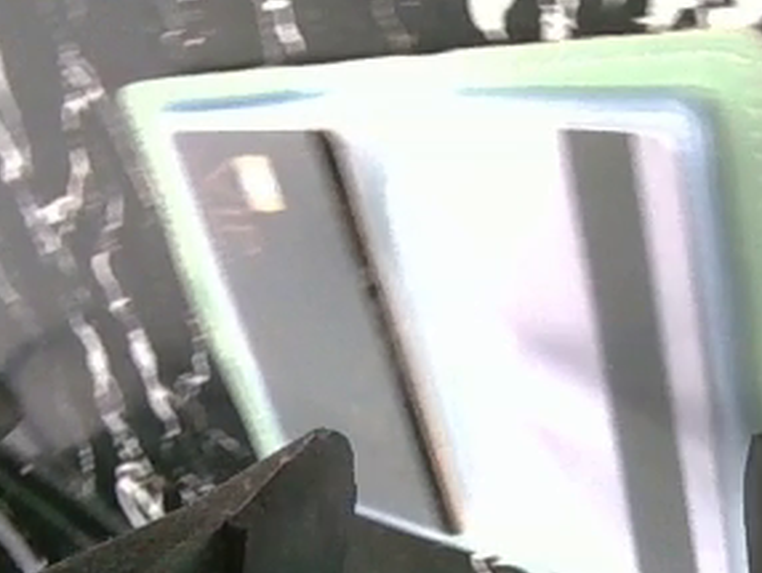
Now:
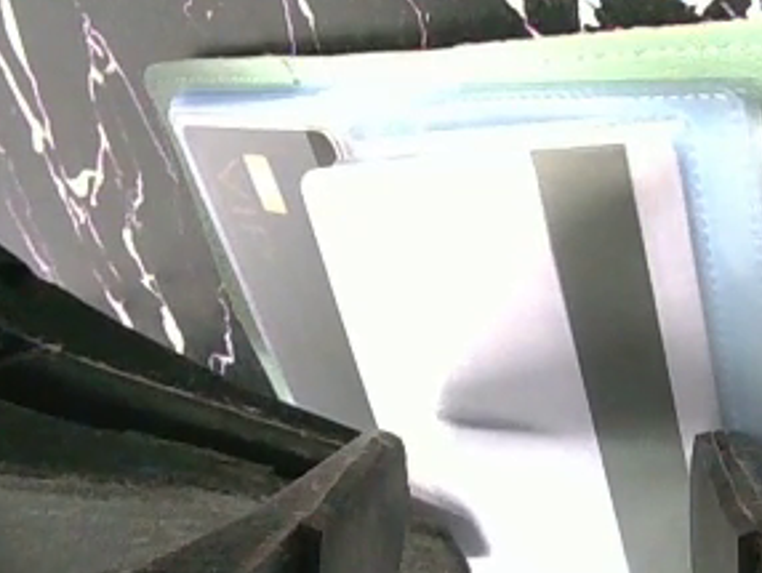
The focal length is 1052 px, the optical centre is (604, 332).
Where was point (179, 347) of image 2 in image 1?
[149, 369]
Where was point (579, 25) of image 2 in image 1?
[549, 45]
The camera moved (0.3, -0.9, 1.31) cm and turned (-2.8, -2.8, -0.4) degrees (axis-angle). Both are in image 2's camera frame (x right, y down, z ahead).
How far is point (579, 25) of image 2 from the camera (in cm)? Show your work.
Same point in image 1: (549, 45)
Lens distortion: small
Without the rotation = (549, 45) rotated by (2.8, 2.8, 0.4) degrees = (602, -11)
Parallax in y = -11 - 25 = -36 px
Pixels from centre = -11 - 332 = -343 px
Depth = (focal length * move down - pixels from centre * move ahead) / parallax = (1052 * (-0.9) - (-343) * 1.31) / (-36) = (-946.8 - (-449.33)) / (-36) = -497.47 / (-36) = 13.8 cm
